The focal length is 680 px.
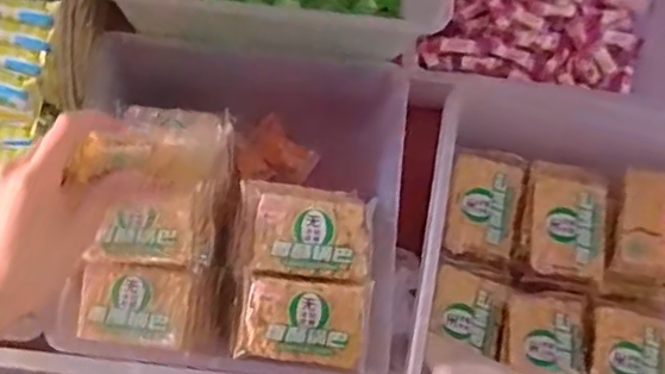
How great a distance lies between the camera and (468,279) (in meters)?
0.685

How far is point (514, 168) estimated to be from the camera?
2.343ft

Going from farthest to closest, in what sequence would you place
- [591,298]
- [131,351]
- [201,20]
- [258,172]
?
[258,172] > [591,298] > [201,20] > [131,351]

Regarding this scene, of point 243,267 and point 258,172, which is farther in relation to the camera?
point 258,172

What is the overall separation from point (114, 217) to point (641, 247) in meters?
0.488

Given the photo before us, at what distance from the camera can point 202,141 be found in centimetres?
48.3

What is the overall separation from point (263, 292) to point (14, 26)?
313mm

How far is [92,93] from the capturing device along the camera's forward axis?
629 millimetres

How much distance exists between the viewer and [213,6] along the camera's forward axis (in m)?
0.603

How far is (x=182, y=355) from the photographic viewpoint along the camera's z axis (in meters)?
0.565

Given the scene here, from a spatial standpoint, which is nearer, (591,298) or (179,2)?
(179,2)

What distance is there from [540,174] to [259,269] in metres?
0.305

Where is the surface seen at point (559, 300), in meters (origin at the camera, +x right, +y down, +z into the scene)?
(0.213, 0.109, 0.679)

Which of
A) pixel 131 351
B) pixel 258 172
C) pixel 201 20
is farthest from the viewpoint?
pixel 258 172

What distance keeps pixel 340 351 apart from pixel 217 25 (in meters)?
0.313

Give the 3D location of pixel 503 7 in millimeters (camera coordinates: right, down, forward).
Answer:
(181, -193, 771)

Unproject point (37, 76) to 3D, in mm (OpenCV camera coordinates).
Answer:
(-251, -94, 551)

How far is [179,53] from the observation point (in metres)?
0.637

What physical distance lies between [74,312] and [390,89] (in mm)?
363

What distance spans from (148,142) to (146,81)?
0.740 feet

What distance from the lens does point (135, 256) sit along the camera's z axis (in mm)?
561

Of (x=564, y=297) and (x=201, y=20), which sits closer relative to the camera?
(x=201, y=20)

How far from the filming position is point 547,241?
0.678 m
